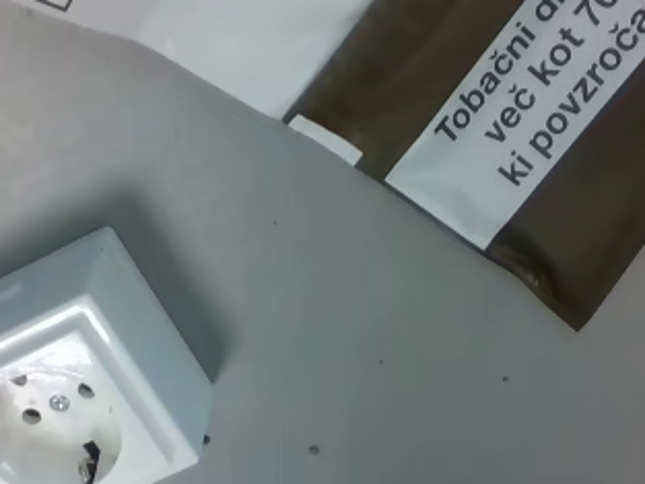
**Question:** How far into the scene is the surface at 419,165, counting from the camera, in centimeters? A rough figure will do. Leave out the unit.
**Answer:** 36

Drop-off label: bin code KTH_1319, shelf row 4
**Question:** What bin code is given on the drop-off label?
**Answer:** The bin code is KTH_1319.

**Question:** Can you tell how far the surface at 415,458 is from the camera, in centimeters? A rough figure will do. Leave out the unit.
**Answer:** 41

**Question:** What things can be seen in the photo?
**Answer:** A white electrical socket, a brown pouch with a printed white label, and part of a white item at the top, all on a grey surface.

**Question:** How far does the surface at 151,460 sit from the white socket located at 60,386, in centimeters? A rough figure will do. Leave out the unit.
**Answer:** 4

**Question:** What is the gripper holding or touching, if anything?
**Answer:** Nothing that can be seen

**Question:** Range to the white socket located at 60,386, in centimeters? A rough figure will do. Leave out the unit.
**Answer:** 36

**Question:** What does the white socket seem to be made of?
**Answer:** It seems to be made of hard, glossy plastic.

